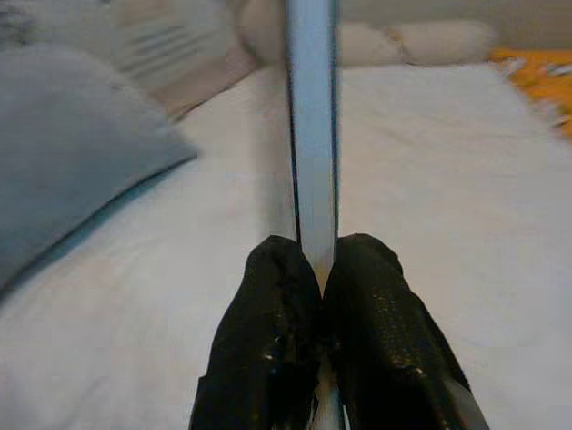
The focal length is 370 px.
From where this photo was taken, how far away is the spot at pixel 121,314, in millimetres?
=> Approximately 359 millimetres.
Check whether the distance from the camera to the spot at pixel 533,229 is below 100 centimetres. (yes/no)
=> yes
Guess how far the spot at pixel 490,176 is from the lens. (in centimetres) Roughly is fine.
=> Somewhere near 54 centimetres.
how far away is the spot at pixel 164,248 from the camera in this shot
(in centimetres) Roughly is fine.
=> That's 43 centimetres.
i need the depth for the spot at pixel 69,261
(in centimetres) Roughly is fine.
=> That's 42 centimetres.
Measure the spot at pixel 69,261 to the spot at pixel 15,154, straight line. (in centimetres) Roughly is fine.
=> They're about 13 centimetres apart.
